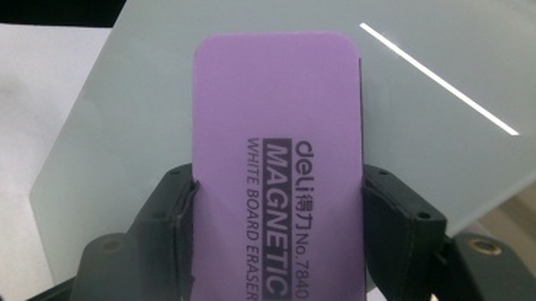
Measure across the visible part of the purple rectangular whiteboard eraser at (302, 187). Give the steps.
True span ≈ 4.5 cm
Edge pixels: (201, 187), (359, 187)
Span in pixels = 359 - 201 = 158 px
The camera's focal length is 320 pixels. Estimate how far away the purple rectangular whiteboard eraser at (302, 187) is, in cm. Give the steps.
Depth = focal length * true span / span in pixels = 320 * 4.5 / 158 = 9.1 cm
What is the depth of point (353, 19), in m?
0.13
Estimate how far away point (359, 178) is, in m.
0.09
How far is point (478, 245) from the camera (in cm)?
6.7
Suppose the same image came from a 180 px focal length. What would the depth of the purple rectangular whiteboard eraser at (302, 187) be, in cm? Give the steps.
Depth = focal length * true span / span in pixels = 180 * 4.5 / 158 = 5.1 cm
